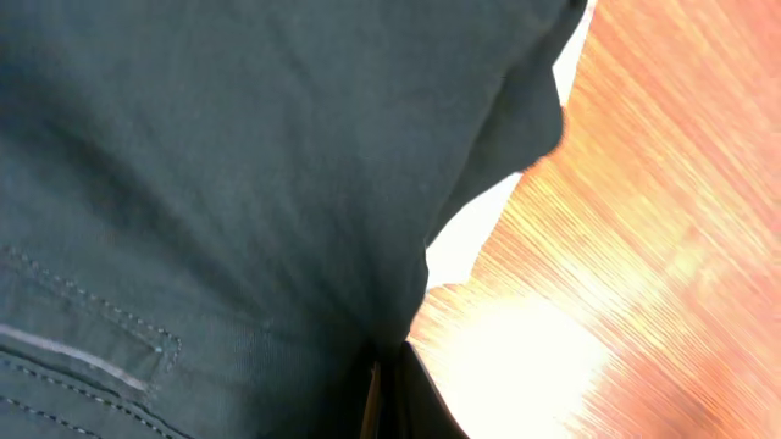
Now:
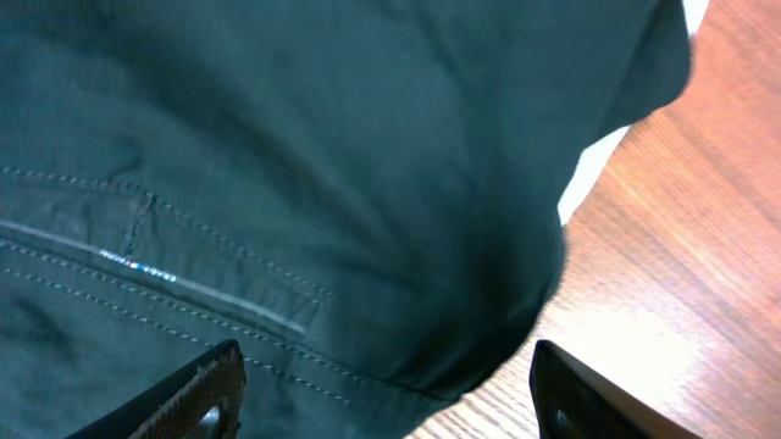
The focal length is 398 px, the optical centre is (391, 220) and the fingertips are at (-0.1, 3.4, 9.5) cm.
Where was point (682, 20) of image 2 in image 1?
[553, 90]
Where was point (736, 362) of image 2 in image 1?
[614, 364]
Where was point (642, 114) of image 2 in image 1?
[530, 161]
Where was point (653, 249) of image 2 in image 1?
[545, 272]
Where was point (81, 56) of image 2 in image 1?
out of view
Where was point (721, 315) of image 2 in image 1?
[600, 325]
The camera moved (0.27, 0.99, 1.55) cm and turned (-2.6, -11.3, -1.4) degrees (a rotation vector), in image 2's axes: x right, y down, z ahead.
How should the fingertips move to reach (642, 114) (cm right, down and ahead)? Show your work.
In image 1: (530, 161)
Lens distortion: small
With the camera's turn undone = (530, 161) rotated by (2.6, 11.3, 1.4) degrees = (629, 140)
Disparity in y = 140 - 114 = 26 px
Pixels from centre = 140 - 220 = -80 px
Depth = (focal length * move down - pixels from centre * move ahead) / disparity = (398 * 0.99 - (-80) * 1.55) / 26 = (394.02 - (-124)) / 26 = 518.02 / 26 = 19.9 cm
Right of the camera: about 12.7 cm
Down from the camera: about -5.4 cm
Offset = (right, down, depth) - fingertips = (12.7, -5.4, 19.9) - (-0.1, 3.4, 9.5) = (12.8, -8.8, 10.4) cm
Is that point where the fingertips would close? no
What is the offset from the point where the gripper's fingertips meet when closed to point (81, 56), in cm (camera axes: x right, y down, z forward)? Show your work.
In image 1: out of view, so can't triangulate
Depth: about 18.1 cm
Right of the camera: about -14.3 cm
Down from the camera: about -7.6 cm
Offset = (right, down, depth) - fingertips = (-14.3, -7.6, 18.1) - (-0.1, 3.4, 9.5) = (-14.2, -11.0, 8.6) cm
Is that point where the fingertips would close? no
